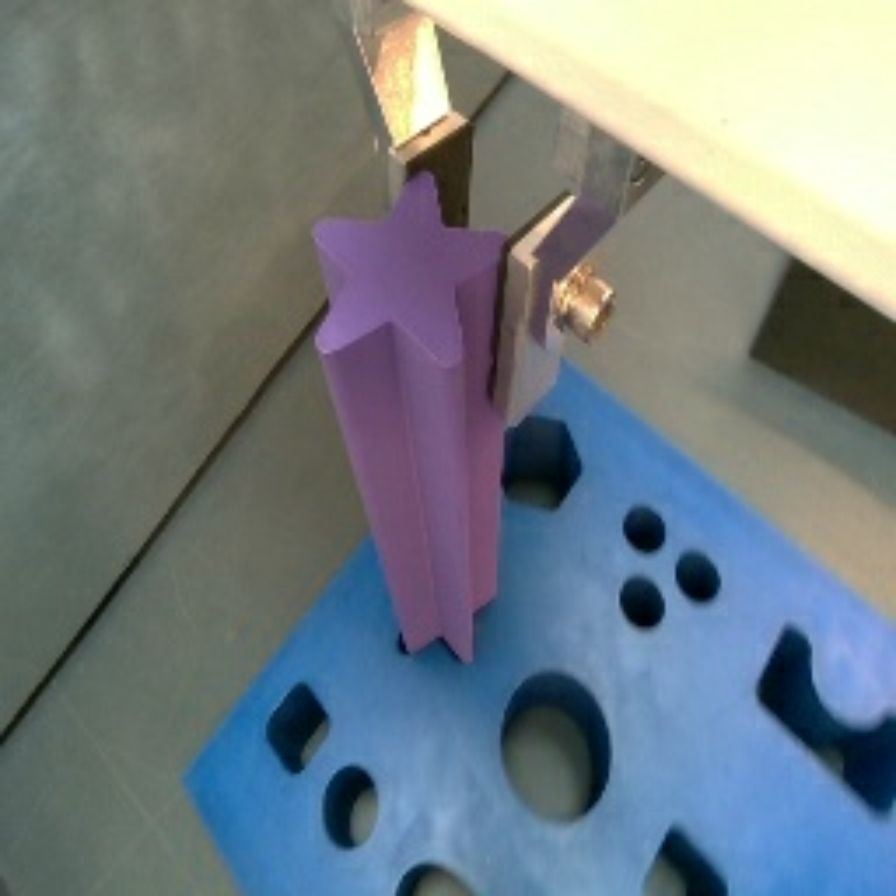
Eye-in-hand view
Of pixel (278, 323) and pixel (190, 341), pixel (278, 323) is lower.
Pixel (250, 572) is 0 inches above the table.
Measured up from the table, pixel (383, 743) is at 2 inches.
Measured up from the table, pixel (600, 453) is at 2 inches.
